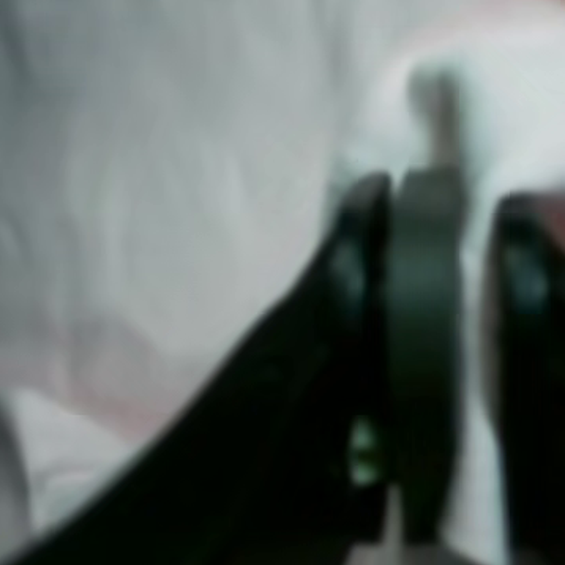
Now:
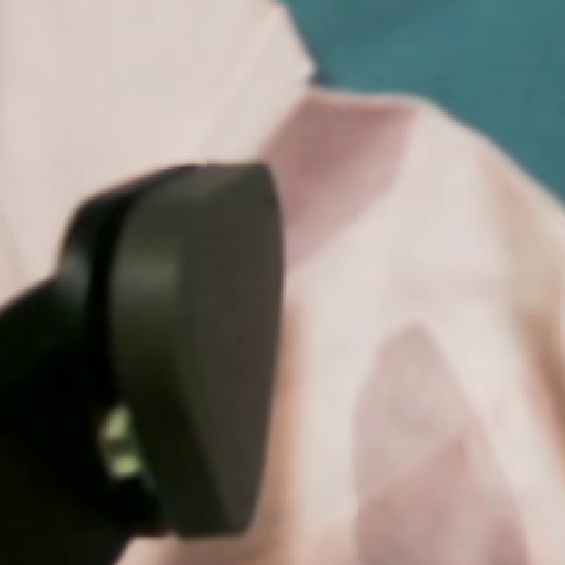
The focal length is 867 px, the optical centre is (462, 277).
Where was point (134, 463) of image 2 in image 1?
on the gripper
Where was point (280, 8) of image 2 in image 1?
out of view
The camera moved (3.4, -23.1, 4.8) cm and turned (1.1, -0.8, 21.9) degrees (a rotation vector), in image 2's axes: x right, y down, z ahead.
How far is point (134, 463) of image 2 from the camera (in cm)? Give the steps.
Match in image 1: it moves with the camera, so can't triangulate
Depth by eye ≈ 8.5 cm
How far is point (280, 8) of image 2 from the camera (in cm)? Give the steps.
Match in image 1: out of view, so can't triangulate
Depth by eye ≈ 16.7 cm
